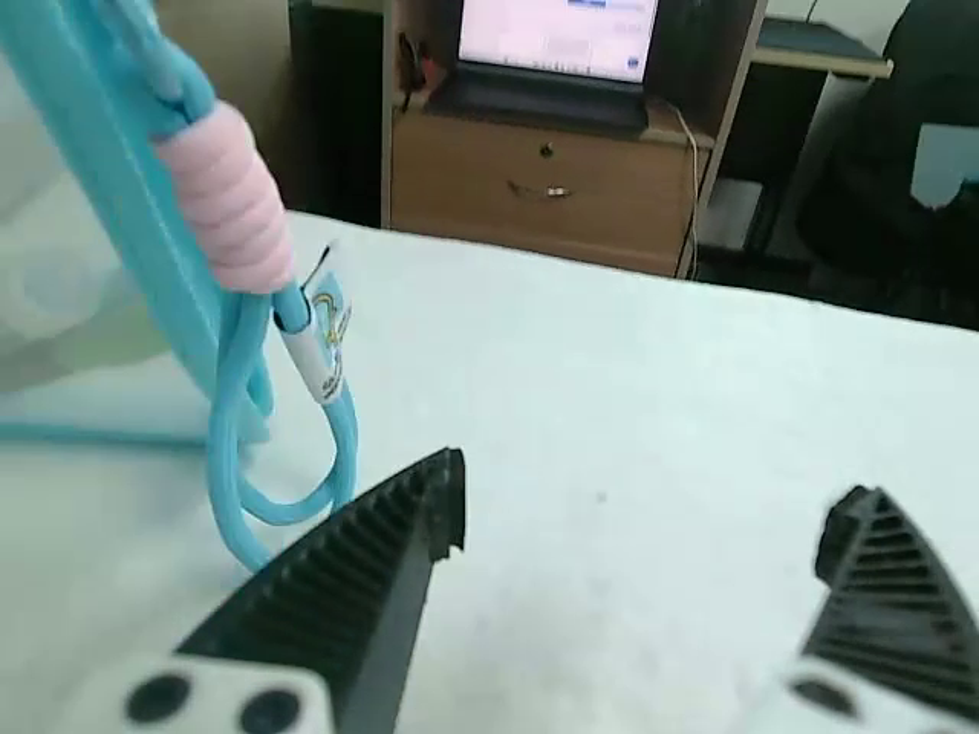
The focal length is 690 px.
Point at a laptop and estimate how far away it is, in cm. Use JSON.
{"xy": [560, 46], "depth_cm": 127.1}
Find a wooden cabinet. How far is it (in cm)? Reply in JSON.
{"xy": [537, 184], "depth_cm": 118.4}
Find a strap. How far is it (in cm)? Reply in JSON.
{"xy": [225, 444], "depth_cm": 16.4}
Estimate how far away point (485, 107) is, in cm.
113.8
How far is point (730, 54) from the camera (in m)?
1.176
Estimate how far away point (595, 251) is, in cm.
124.0
